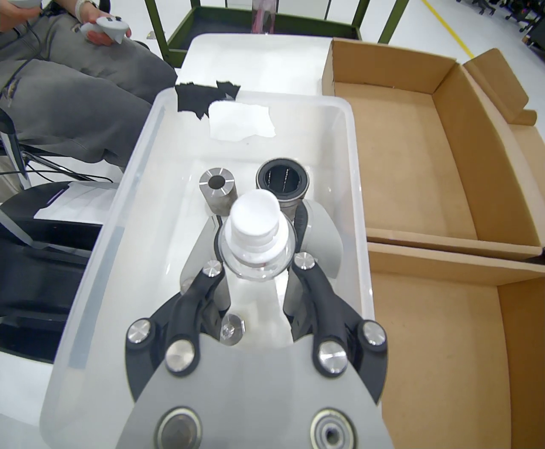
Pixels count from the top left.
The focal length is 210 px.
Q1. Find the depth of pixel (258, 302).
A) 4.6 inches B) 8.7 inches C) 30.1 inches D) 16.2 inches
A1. B)

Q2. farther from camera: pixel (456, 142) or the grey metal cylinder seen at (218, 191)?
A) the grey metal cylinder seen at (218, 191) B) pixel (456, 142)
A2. B)

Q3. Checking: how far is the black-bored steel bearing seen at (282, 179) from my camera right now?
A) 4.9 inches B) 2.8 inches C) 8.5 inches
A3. C)

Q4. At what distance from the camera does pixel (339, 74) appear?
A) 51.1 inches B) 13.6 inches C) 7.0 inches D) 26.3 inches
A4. B)

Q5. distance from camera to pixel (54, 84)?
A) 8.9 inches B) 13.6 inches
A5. B)

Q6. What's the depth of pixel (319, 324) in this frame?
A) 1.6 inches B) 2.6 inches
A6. B)

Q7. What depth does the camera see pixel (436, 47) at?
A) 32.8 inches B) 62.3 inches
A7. B)

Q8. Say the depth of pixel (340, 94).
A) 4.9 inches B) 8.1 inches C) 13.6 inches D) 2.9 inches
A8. C)

